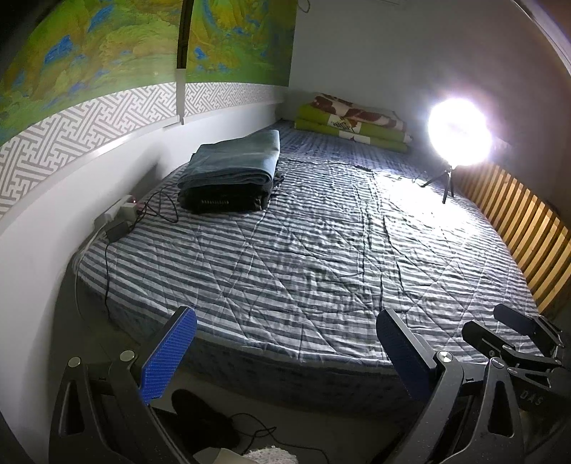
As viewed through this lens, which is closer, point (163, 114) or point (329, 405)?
point (329, 405)

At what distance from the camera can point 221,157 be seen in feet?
2.109

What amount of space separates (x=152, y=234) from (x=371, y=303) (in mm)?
566

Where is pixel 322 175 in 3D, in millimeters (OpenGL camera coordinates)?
(157, 241, -921)

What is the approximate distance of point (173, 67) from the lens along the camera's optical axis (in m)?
0.554

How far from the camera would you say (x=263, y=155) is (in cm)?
65.3

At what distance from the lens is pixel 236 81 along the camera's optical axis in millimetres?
1063

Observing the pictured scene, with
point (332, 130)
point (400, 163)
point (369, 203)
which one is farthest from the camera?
point (332, 130)

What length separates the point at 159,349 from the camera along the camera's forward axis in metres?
0.075

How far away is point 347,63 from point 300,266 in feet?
7.715

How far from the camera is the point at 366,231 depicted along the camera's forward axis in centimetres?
60.8

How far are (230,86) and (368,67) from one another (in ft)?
5.414

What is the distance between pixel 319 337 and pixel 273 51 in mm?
1989

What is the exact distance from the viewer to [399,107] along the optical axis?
6.120ft

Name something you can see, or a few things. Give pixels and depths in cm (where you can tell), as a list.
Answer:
- striped bed (320,250): 52.5 cm
- lit ring light (457,132)
- floor (251,427)

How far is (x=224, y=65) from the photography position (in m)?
0.883

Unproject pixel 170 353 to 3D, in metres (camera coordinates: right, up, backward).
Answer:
(-0.054, -0.057, -0.082)

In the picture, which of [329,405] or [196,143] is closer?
[329,405]
